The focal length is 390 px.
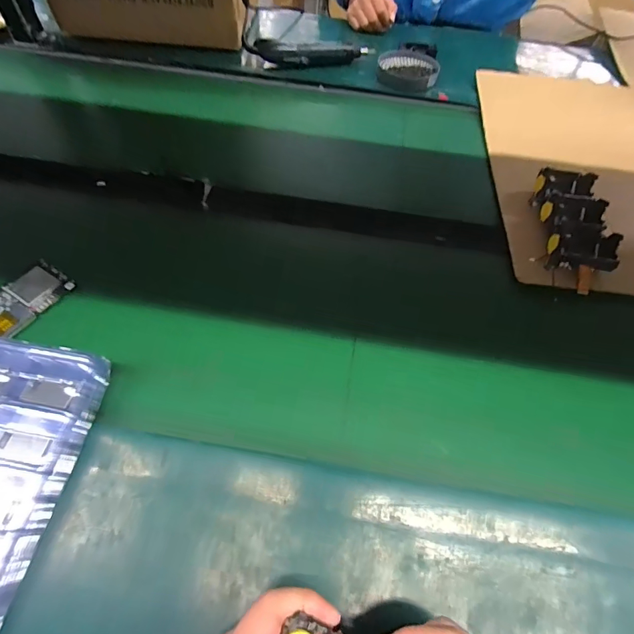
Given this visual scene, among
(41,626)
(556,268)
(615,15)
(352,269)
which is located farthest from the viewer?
(615,15)

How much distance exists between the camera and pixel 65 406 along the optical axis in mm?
335

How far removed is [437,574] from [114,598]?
0.25 metres

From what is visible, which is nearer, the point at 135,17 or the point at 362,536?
the point at 362,536

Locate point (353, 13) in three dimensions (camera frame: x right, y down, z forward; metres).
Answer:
(0.079, -0.655, 0.840)

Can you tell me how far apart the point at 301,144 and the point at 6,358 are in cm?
49.0

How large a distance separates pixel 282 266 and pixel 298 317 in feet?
0.31

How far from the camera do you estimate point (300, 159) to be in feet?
2.09

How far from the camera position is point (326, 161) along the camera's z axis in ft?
2.08

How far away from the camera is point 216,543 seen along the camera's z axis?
0.31m

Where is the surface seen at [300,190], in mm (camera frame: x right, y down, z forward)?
(-28, -213, 656)

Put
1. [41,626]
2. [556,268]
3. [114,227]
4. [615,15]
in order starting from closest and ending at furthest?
1. [41,626]
2. [556,268]
3. [114,227]
4. [615,15]

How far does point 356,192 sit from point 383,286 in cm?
16.7

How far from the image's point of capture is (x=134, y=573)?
11.87 inches

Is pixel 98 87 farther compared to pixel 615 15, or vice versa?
pixel 615 15

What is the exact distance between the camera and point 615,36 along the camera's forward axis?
2.944 feet

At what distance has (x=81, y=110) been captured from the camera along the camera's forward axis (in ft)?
2.23

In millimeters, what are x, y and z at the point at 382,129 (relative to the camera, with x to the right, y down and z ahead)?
(114, -326, 675)

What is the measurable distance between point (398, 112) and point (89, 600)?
0.76 metres

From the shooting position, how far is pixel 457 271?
64.4cm

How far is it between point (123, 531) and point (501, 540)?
1.020 feet

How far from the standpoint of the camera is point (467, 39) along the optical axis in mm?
1030

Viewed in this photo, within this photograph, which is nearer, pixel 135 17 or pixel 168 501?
pixel 168 501
